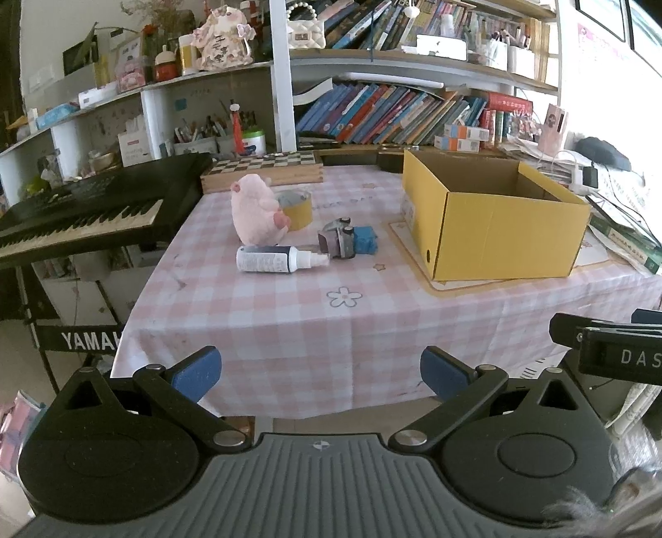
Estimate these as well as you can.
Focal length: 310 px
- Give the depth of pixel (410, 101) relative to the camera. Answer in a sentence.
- It's 812 millimetres away.
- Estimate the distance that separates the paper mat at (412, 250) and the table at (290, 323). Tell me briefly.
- Around 219 millimetres, point to point.
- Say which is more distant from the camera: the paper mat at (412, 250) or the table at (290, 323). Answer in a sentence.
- My answer is the paper mat.
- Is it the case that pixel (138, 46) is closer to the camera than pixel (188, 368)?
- No.
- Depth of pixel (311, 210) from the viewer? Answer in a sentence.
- It's about 571 millimetres away.
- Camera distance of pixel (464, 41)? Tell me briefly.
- 656 millimetres or so.
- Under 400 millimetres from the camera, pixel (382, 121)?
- No.
